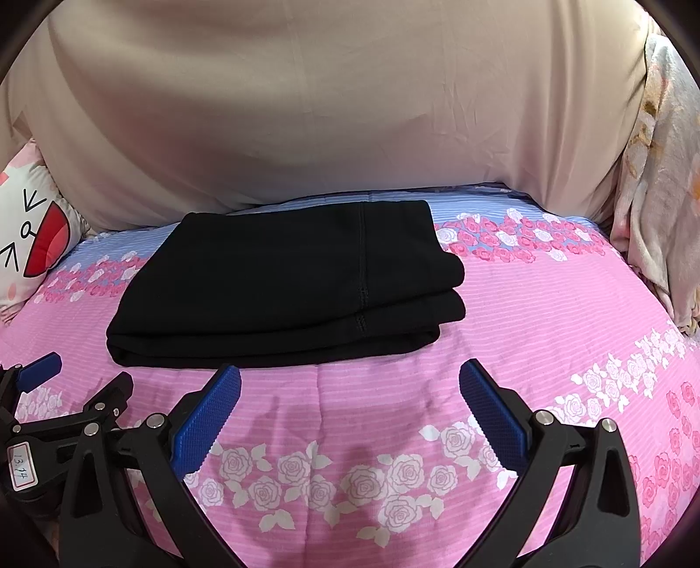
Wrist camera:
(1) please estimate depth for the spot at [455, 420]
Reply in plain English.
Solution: About 16 cm.
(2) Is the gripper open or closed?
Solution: Wide open
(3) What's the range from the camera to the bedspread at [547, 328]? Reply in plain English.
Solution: 21 cm from the camera.
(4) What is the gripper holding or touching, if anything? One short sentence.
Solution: The gripper doesn't appear to be holding anything.
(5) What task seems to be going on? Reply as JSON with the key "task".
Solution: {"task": "folding or picking up a black garment on a bed"}
